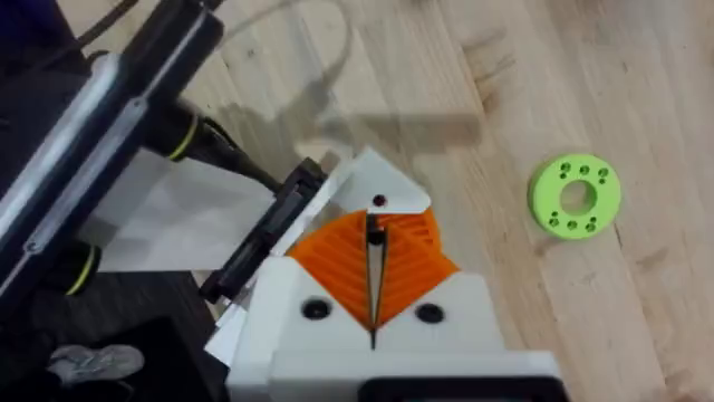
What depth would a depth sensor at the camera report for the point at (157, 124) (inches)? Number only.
4.9
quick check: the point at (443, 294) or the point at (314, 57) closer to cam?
point at (443, 294)
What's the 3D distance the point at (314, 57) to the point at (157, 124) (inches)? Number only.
12.3
